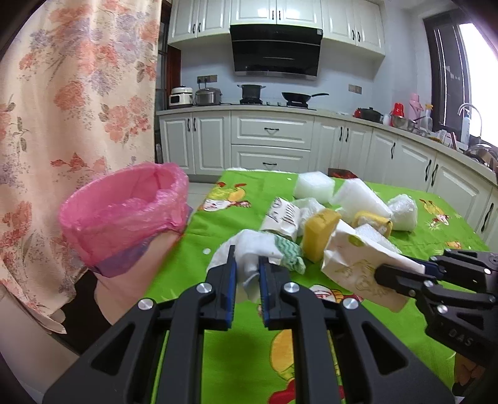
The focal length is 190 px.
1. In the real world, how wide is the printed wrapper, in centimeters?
5 cm
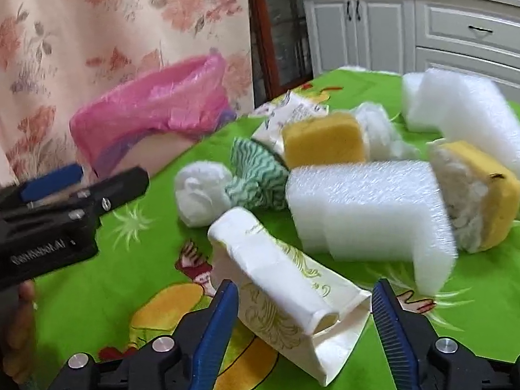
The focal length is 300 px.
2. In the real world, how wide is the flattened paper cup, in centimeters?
5 cm
